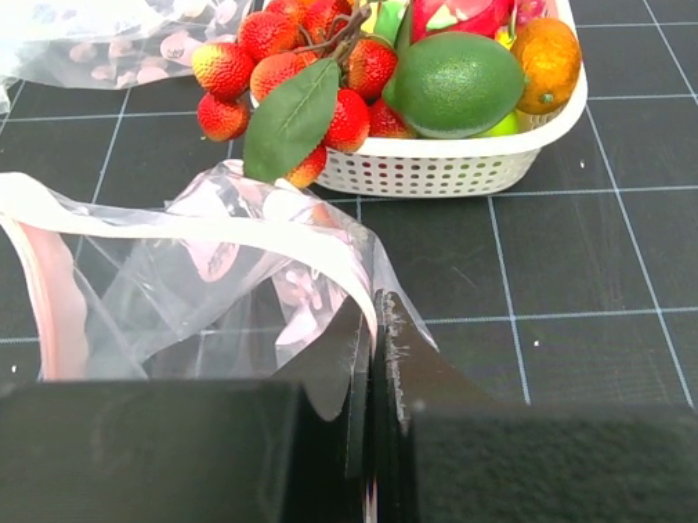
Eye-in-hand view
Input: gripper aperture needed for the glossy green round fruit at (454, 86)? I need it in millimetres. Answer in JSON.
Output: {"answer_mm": 71}
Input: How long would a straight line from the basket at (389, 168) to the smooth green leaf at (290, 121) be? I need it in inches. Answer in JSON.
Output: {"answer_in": 3.5}
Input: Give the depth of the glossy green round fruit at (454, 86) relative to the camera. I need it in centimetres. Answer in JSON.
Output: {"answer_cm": 31.4}
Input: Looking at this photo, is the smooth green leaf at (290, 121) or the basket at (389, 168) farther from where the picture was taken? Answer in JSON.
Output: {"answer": "basket"}
